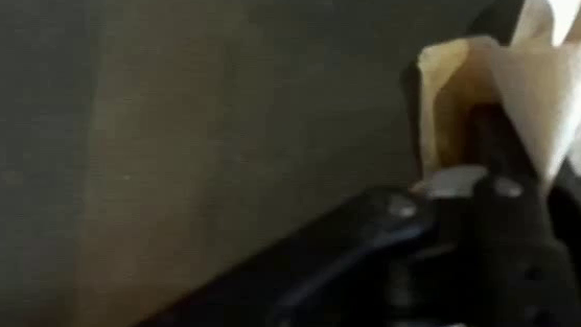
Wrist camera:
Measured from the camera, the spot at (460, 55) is 0.155 m away.
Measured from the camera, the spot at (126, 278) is 0.192 m away.
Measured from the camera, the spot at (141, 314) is 0.193 m away.
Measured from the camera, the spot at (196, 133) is 0.182 m away.
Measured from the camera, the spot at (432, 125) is 0.159 m away.
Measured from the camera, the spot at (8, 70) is 0.187 m away.
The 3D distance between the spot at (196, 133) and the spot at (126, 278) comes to 0.039 m.
